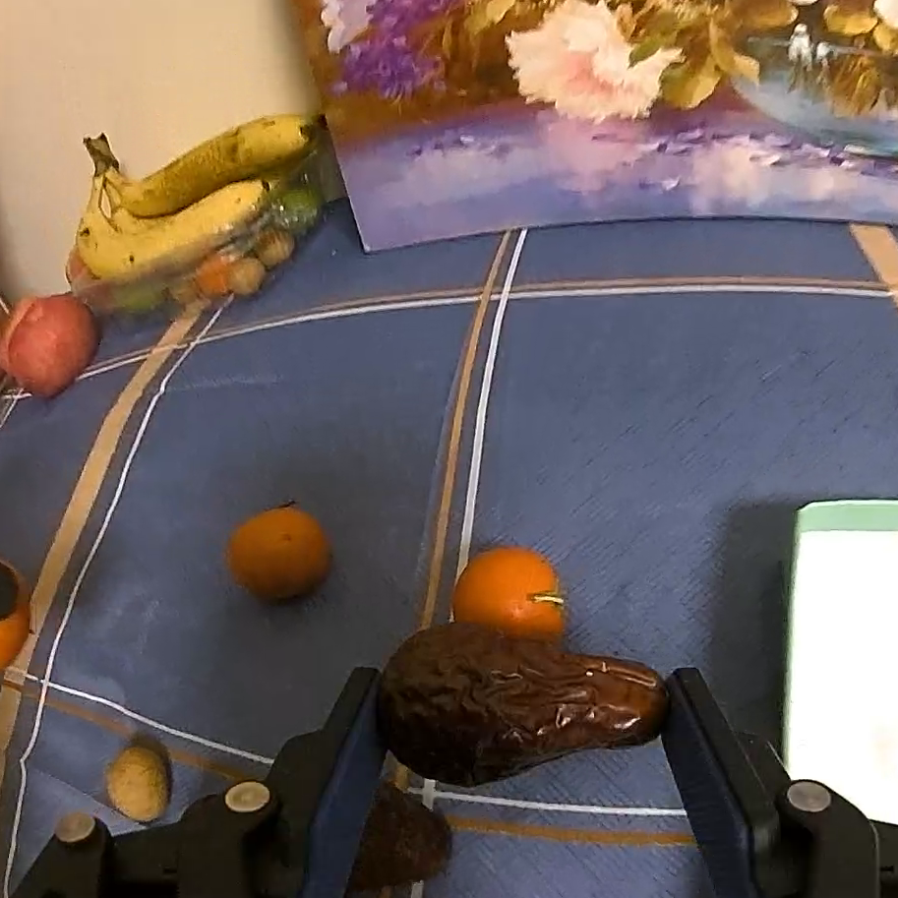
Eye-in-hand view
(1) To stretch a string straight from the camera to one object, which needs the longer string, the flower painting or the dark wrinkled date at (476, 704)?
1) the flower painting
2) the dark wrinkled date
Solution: 1
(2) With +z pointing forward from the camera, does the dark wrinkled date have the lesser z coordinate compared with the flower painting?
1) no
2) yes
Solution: 2
